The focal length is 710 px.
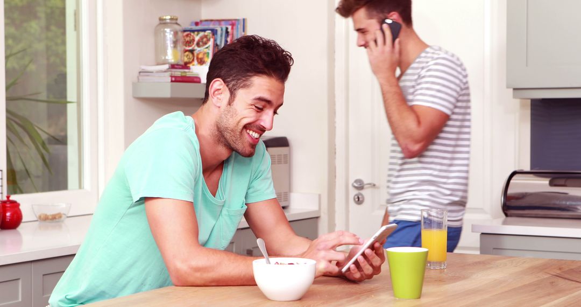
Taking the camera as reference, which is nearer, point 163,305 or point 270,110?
point 163,305

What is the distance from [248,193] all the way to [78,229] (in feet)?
3.85

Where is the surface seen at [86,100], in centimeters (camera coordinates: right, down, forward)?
(-93, -24, 323)

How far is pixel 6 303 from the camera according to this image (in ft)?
7.12

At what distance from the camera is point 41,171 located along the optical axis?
10.0ft

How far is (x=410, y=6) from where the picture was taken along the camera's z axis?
7.18 feet

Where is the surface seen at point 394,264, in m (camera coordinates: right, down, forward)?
(0.19, 0.21, 1.32)

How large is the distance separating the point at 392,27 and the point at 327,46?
4.47 ft

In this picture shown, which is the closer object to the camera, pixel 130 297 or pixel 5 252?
pixel 130 297

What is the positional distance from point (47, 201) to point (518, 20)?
2101 mm

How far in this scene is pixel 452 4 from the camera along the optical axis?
130 inches

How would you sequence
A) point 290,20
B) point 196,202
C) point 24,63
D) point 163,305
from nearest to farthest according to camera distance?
1. point 163,305
2. point 196,202
3. point 24,63
4. point 290,20

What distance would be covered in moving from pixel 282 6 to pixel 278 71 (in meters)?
1.99

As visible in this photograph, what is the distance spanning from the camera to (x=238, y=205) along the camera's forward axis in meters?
1.74

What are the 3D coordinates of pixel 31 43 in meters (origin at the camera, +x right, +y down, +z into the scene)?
(-1.11, -0.47, 3.02)

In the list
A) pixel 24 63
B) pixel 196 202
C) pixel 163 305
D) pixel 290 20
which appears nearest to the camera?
pixel 163 305

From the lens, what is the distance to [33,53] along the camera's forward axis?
303 centimetres

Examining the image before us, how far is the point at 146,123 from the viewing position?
3.36 meters

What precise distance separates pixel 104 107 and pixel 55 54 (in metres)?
0.32

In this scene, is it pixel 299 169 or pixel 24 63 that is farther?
pixel 299 169

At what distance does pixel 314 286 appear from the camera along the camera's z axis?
144cm

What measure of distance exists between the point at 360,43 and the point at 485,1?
1.26 metres

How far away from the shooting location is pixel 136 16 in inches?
129
